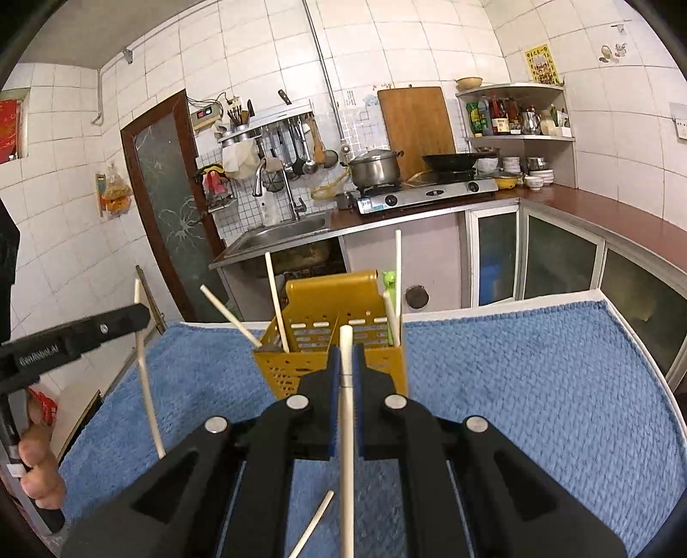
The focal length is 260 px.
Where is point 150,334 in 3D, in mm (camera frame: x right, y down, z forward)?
(-1553, 417, 1675)

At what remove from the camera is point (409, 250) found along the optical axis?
1.189 metres

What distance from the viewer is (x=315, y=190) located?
1.481 m

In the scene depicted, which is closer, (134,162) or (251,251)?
(251,251)

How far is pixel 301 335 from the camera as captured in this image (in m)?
0.320

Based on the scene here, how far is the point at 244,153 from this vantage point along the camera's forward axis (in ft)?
4.209

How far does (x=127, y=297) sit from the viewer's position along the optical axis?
5.147 feet

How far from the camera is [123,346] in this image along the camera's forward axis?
1450 millimetres

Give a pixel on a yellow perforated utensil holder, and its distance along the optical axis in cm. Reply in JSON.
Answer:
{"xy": [331, 309], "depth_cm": 29.9}

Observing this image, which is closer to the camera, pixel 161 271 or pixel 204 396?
pixel 204 396

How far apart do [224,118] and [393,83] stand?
1.052m

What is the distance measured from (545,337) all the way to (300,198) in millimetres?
1362

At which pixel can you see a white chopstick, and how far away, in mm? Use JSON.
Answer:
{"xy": [347, 451], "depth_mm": 100}

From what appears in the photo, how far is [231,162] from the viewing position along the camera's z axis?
1.275m

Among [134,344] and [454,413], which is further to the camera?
[134,344]

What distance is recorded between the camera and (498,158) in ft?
4.585

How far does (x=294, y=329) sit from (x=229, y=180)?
4.947 feet

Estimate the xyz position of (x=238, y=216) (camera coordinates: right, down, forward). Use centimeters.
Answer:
(-68.6, -42.6, 158.6)

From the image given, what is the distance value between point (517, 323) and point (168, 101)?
2147mm
